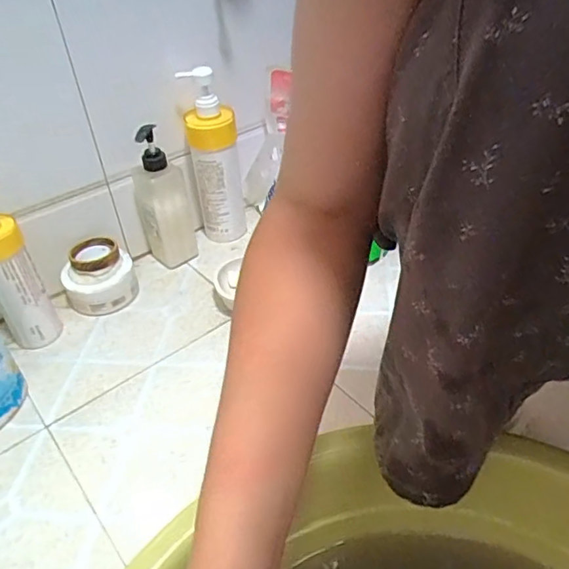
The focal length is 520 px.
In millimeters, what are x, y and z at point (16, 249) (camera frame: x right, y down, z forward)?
(-336, -44, 658)

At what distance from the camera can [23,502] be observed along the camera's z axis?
1.836 feet

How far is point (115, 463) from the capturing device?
597mm

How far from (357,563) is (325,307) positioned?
8.98 inches

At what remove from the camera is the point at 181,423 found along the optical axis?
641 millimetres

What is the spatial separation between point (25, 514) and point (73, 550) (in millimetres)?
73

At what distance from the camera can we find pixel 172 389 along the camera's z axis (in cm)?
67.5

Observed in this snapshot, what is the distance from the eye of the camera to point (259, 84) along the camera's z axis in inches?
41.37

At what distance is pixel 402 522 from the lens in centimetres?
42.3

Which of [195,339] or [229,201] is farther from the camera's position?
[229,201]

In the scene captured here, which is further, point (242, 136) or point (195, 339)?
point (242, 136)

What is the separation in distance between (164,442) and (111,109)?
768 mm

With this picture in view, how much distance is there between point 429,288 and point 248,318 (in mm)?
112

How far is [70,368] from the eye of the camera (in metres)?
0.70

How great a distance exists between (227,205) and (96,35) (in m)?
0.35

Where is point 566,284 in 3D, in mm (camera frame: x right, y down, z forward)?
(124, 0, 230)

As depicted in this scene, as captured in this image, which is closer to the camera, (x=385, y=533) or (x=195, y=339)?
(x=385, y=533)

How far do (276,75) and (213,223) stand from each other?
0.28 metres

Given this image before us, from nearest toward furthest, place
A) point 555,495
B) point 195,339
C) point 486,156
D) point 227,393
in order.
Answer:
point 486,156 < point 227,393 < point 555,495 < point 195,339

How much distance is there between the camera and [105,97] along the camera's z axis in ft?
3.48

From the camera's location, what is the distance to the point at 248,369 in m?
0.28

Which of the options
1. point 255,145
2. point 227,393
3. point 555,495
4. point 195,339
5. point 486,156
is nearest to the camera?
point 486,156

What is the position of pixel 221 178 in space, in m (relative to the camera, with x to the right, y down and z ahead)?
(-0.103, -0.174, 0.863)
